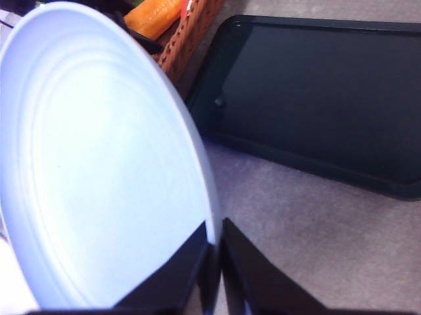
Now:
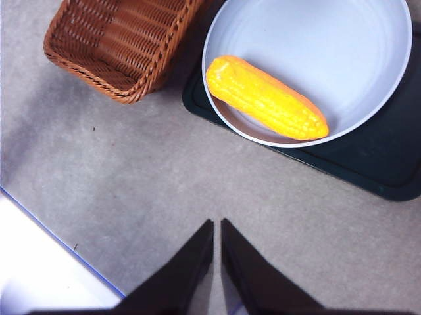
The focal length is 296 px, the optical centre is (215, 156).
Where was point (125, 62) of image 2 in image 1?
hidden
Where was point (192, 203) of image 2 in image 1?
hidden
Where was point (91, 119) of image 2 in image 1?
hidden
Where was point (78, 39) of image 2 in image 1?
hidden
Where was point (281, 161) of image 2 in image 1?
[283, 172]
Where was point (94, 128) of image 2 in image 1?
hidden
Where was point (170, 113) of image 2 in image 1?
hidden
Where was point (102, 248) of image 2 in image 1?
hidden
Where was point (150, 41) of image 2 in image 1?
hidden
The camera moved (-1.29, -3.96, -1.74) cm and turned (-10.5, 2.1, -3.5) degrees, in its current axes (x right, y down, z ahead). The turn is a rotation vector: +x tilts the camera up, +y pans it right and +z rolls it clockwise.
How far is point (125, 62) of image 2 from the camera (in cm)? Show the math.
Same point in image 1: hidden, so can't triangulate
Estimated depth ~ 39.9 cm
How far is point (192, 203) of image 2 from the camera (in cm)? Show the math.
Same point in image 1: hidden, so can't triangulate
Estimated depth ~ 33.5 cm
